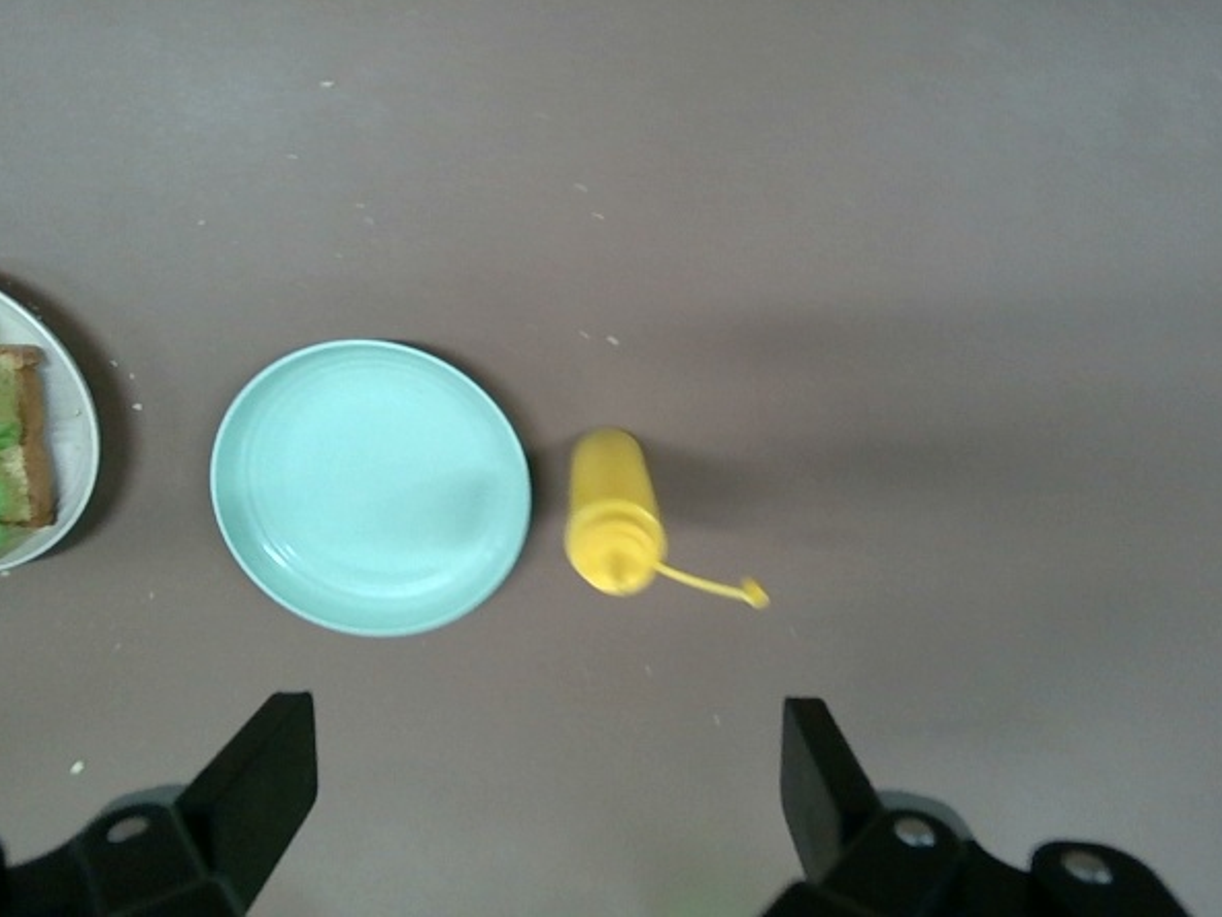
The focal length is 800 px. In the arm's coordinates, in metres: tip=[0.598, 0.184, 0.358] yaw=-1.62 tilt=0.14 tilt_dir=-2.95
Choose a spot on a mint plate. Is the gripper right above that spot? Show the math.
Mint plate: pixel (369, 485)
Spot straight below the gripper: (566, 379)
Offset right in the picture ~ -0.131 m
Offset up in the picture ~ -0.068 m
Picture right, in the arm's axes = (cos(yaw), sin(yaw)) = (cos(-1.62), sin(-1.62)) = (-0.049, -0.999)
Picture up, in the arm's axes = (-sin(yaw), cos(yaw)) = (0.999, -0.049)
Move = offset right * picture right + offset up * picture up = -0.131 * (-0.049, -0.999) + (-0.068) * (0.999, -0.049) = (-0.062, 0.134) m
Target = tip + move = (0.598, 0.184) + (-0.062, 0.134) = (0.536, 0.318) m
Length of the move = sqrt((-0.062)**2 + 0.134**2) = 0.148 m
Lined up (within 0.02 m)? 0.148 >= 0.02, so no
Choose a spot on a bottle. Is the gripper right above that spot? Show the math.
Bottle: pixel (615, 514)
Spot straight below the gripper: (566, 379)
Offset right in the picture ~ 0.023 m
Offset up in the picture ~ -0.039 m
Picture right, in the arm's axes = (cos(yaw), sin(yaw)) = (cos(-1.62), sin(-1.62)) = (-0.049, -0.999)
Picture up, in the arm's axes = (-sin(yaw), cos(yaw)) = (0.999, -0.049)
Move = offset right * picture right + offset up * picture up = 0.023 * (-0.049, -0.999) + (-0.039) * (0.999, -0.049) = (-0.040, -0.021) m
Target = tip + move = (0.598, 0.184) + (-0.040, -0.021) = (0.558, 0.163) m
Length of the move = sqrt((-0.040)**2 + (-0.021)**2) = 0.045 m
Lined up (within 0.02 m)? 0.045 >= 0.02, so no
